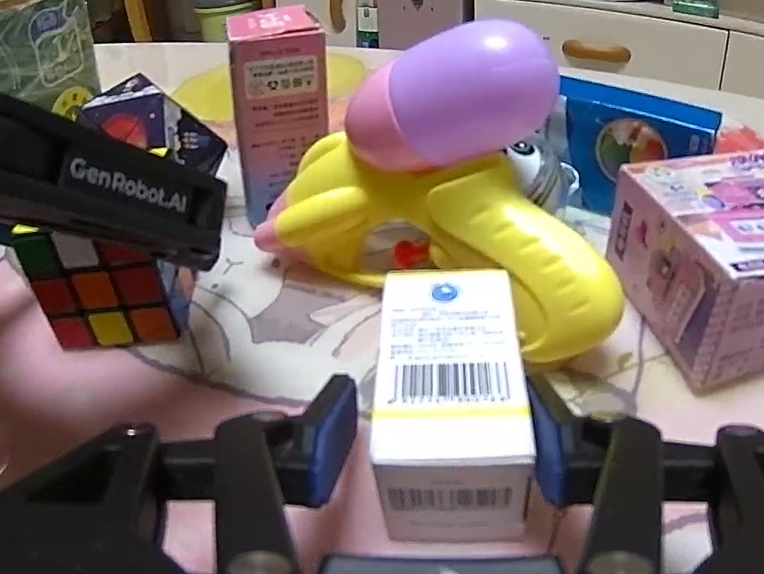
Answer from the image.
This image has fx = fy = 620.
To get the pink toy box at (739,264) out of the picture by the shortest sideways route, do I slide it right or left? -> Right
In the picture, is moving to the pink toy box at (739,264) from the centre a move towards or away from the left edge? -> Away from
